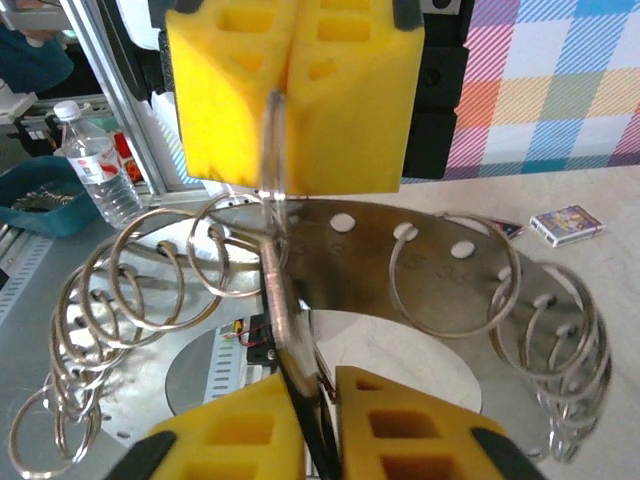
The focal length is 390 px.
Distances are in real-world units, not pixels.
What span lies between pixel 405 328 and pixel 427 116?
435mm

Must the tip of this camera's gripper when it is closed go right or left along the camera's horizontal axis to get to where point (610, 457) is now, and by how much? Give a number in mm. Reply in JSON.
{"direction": "right", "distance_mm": 298}

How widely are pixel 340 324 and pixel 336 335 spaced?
0.019 metres

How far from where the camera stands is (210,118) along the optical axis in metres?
0.070

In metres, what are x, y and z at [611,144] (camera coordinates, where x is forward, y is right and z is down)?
(0.767, 0.584, -0.191)

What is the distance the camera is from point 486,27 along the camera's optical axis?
0.609 meters

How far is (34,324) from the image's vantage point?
0.577 metres

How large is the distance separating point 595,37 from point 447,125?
69.9 cm

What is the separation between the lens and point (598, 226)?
599 mm

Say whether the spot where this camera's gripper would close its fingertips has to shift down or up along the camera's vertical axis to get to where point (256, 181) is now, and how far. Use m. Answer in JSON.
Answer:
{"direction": "up", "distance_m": 0.045}

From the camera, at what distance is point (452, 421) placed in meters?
0.065

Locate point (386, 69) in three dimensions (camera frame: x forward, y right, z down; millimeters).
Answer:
(67, 12, -30)

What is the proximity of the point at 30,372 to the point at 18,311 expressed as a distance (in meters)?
0.128

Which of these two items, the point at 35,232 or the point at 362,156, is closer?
the point at 362,156

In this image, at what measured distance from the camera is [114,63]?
2.013 feet

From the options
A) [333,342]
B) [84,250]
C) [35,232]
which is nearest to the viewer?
[333,342]

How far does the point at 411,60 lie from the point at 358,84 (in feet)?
0.045

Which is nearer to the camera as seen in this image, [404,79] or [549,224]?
[404,79]

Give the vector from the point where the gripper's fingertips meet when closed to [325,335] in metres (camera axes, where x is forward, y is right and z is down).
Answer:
(0.433, 0.012, 0.091)

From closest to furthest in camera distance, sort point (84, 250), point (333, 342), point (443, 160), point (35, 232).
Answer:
point (443, 160)
point (333, 342)
point (84, 250)
point (35, 232)

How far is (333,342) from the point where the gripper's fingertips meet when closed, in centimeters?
43.6

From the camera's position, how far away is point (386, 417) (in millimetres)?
72

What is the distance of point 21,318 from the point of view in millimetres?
587

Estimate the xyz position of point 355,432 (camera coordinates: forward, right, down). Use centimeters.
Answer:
(6.3, 0.6, 3.1)

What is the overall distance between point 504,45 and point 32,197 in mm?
916

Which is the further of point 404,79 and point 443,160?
point 443,160

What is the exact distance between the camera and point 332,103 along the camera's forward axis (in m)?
0.062
